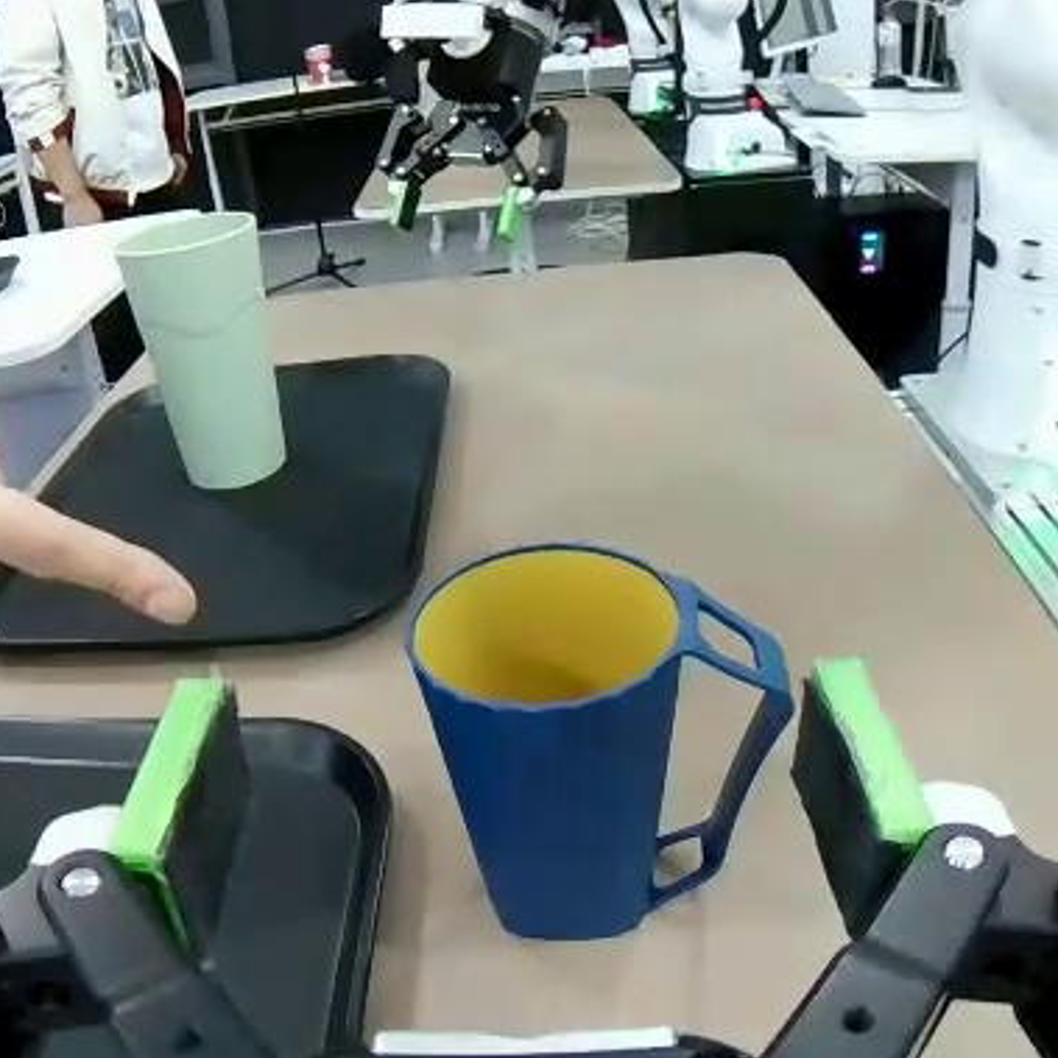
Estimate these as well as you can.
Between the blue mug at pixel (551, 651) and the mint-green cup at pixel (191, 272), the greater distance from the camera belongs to the mint-green cup.
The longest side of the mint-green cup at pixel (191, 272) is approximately 167 mm.
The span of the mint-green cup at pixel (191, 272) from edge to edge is 73 mm.
